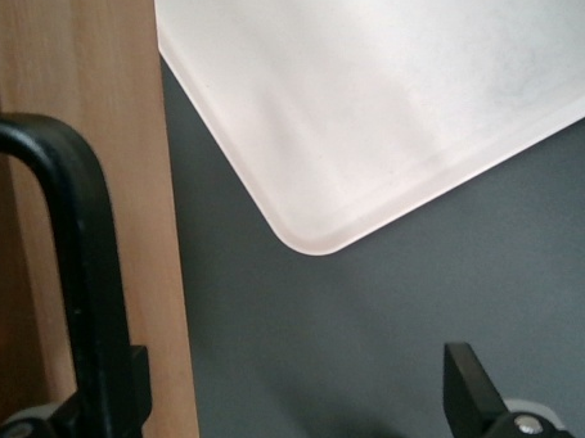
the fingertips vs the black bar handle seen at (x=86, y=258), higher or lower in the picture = lower
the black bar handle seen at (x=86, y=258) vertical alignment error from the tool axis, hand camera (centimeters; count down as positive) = -4.5
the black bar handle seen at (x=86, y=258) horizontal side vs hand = left
